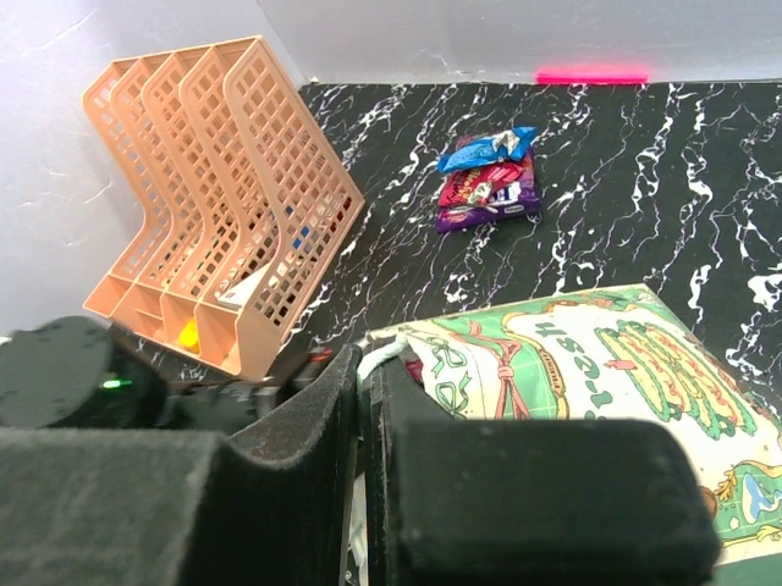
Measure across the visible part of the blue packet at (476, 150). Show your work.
Real size ≈ 11.2 cm
Edges: (440, 157), (532, 141)
Apparent size = √((532 − 440)² + (157 − 141)²) = 93 px
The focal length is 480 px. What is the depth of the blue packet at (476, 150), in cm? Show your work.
Depth = focal length × real size / apparent size = 480 × 11.2 / 93 = 57.8 cm
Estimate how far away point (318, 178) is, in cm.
64.3
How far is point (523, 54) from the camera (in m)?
0.724
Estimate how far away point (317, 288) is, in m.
0.672
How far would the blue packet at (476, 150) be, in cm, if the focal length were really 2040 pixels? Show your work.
Depth = focal length × real size / apparent size = 2040 × 11.2 / 93 = 245.7 cm
